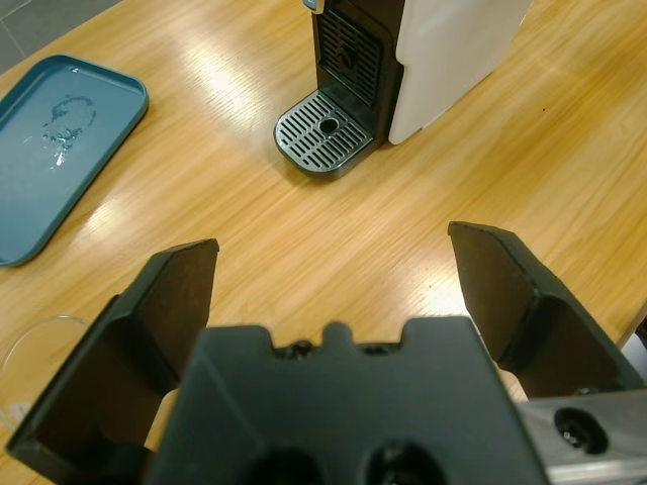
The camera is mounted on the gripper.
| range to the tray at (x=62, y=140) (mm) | 320 |
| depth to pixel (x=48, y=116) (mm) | 331 |
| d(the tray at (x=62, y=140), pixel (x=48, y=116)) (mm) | 45 |
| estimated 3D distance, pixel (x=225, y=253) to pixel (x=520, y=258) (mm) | 255 |
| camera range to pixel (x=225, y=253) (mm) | 286 |
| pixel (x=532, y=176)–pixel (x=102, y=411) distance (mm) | 376 |
